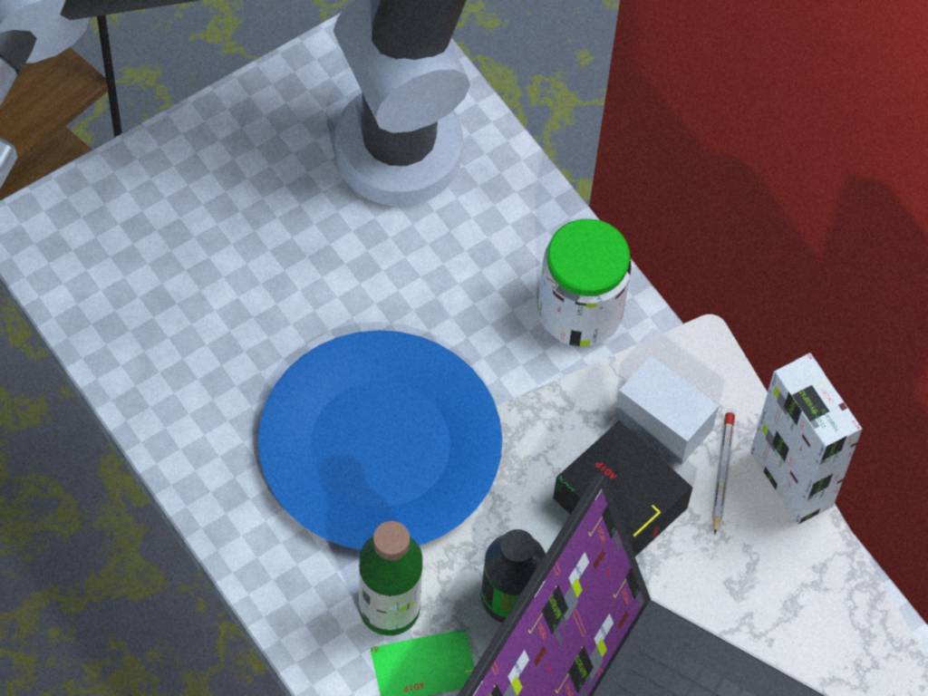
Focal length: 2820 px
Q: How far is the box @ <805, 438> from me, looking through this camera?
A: 2.4 m.
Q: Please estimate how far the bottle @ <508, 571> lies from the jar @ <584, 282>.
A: 0.3 m.
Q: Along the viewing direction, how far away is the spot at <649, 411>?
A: 2.5 m.
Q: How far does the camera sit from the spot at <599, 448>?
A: 2.5 m.
